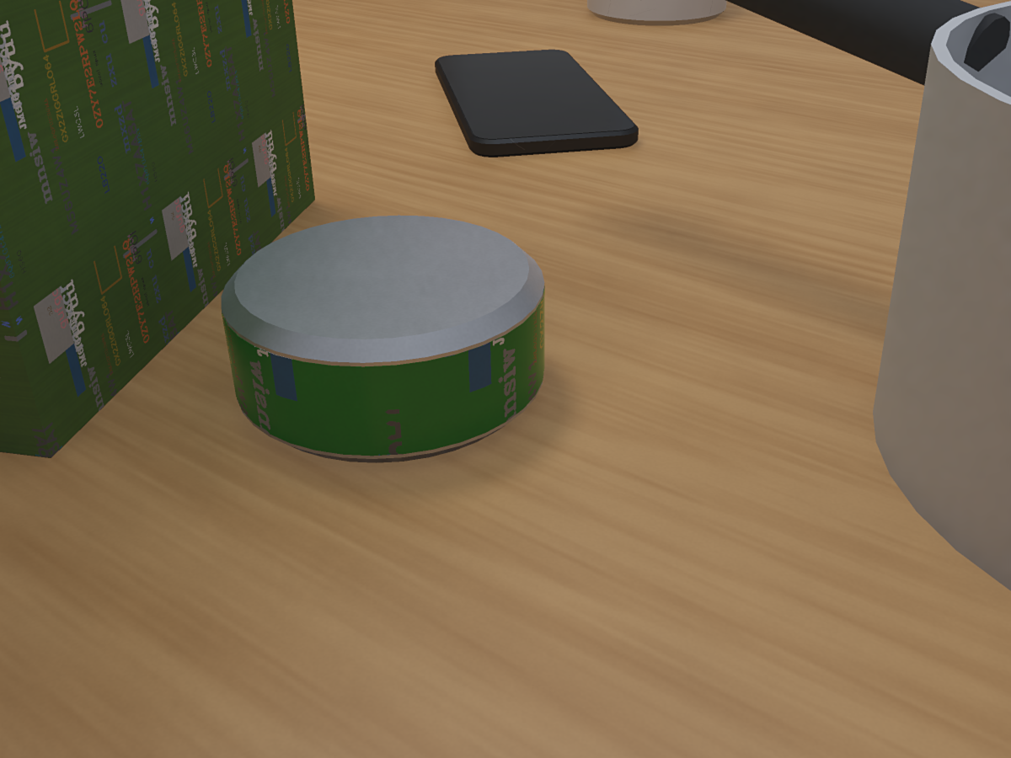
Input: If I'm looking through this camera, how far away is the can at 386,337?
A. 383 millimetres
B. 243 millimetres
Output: B
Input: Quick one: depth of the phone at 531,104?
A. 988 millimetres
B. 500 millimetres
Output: B
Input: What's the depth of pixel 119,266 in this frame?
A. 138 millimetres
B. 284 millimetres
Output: B
